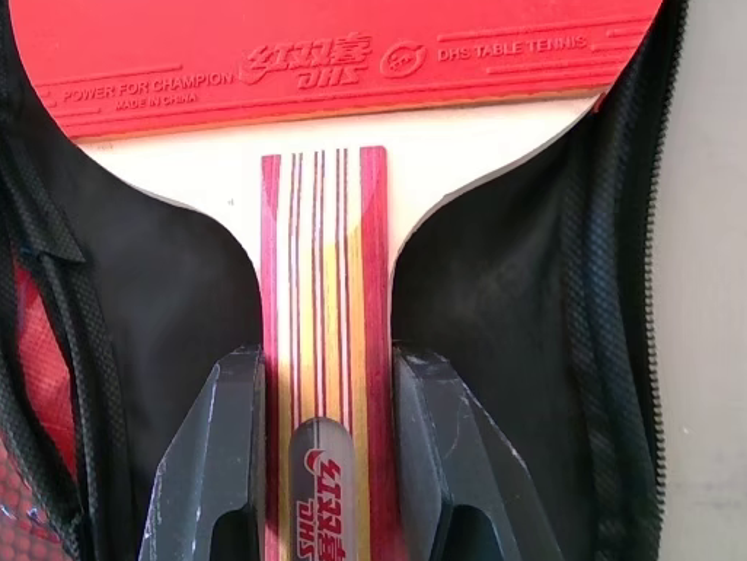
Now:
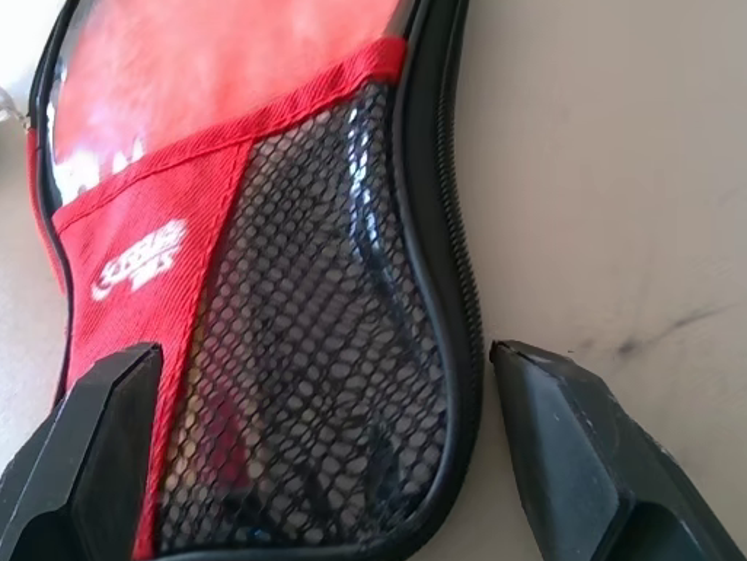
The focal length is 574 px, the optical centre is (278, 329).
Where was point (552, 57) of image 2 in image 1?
[746, 120]
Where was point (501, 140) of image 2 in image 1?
[664, 226]
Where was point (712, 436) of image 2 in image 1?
out of view
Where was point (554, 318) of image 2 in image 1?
[704, 488]
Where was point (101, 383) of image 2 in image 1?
on the gripper
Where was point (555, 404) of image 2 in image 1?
on the gripper
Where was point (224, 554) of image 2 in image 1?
out of view
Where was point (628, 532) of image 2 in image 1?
on the gripper
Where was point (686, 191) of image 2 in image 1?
out of view
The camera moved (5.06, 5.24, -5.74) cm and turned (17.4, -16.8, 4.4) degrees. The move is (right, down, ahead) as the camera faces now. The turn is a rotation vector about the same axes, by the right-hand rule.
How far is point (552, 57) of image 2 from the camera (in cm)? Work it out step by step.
Match in image 1: (746, 120)
Lens distortion: too large to triangulate
Estimated depth ≈ 14.8 cm
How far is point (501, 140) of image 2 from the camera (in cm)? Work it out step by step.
Match in image 1: (664, 226)
Lens distortion: small
Without the rotation = (664, 226) rotated by (-17.4, 16.8, -4.4) degrees = (961, 353)
Disparity in x = 961 - 501 = 460 px
Pixels from centre = 961 - 278 = 683 px
Depth = (focal length * move right - pixels from centre * move ahead) / disparity = (574 * 5.06 - 683 * (-5.74)) / 460 = (2904.44 - (-3920.42)) / 460 = 6824.86 / 460 = 14.8 cm
